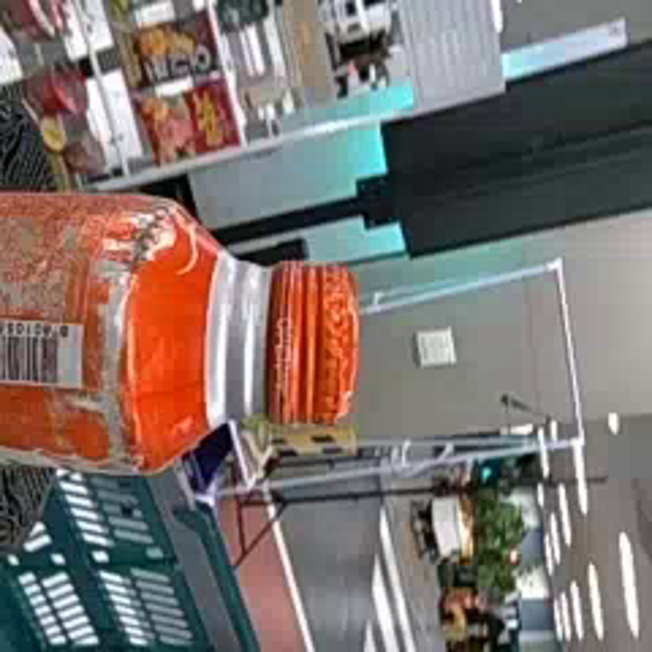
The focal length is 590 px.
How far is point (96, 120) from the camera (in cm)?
140.9
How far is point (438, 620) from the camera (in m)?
4.860
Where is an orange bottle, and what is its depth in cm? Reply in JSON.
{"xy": [33, 330], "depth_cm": 11.2}
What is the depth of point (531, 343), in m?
2.057
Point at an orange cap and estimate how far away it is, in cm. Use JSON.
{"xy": [313, 321], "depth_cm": 12.4}
